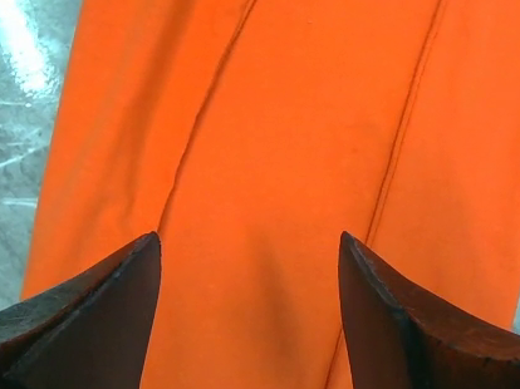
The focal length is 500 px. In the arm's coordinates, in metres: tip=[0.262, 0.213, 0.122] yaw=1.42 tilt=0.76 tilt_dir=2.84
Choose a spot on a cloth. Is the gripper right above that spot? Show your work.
Cloth: pixel (307, 63)
Going straight down, the gripper lands at: (227, 194)
Offset right in the picture ≈ 0.041 m
Offset up in the picture ≈ 0.068 m
Picture right, in the arm's axes = (cos(yaw), sin(yaw)) = (cos(1.42), sin(1.42)) = (0.150, 0.989)
Picture up, in the arm's axes = (-sin(yaw), cos(yaw)) = (-0.989, 0.150)
Move = offset right × picture right + offset up × picture up = 0.041 × (0.150, 0.989) + 0.068 × (-0.989, 0.150) = (-0.061, 0.051) m
Target = tip + move = (0.262, 0.213) + (-0.061, 0.051) = (0.201, 0.264) m
Length of the move = √((-0.061)² + 0.051²) = 0.080 m
Lined up (within 0.02 m)? 0.080 ≥ 0.02, so no
